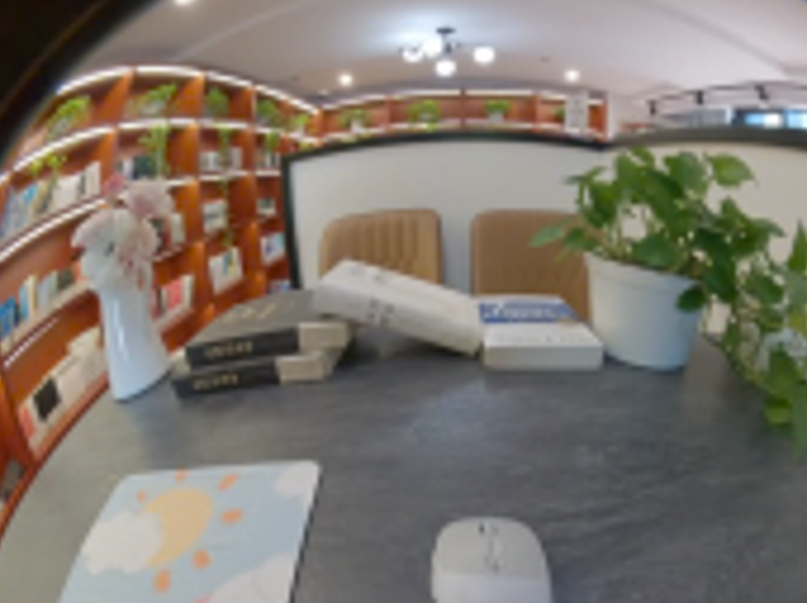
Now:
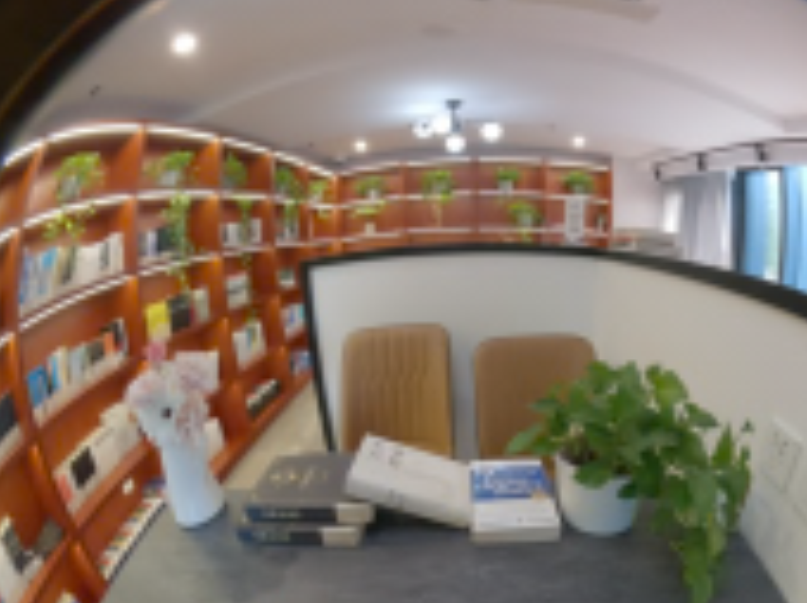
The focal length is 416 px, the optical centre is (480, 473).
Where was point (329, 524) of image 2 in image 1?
[289, 353]
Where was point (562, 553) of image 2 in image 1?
[608, 381]
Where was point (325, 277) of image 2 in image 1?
[305, 170]
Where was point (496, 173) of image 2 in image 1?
[485, 104]
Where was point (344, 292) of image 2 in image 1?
[325, 183]
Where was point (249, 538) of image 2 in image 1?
[188, 391]
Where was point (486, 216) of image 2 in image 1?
hidden
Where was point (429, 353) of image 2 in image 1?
[418, 238]
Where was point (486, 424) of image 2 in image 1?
hidden
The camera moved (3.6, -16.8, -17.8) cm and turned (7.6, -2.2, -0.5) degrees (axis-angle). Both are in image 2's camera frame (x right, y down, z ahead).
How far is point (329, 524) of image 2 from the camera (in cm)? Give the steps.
In image 1: (289, 353)
Lens distortion: too large to triangulate
Estimated depth ≈ 64.8 cm
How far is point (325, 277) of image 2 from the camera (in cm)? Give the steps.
In image 1: (305, 170)
Lens distortion: too large to triangulate
Estimated depth ≈ 140.1 cm
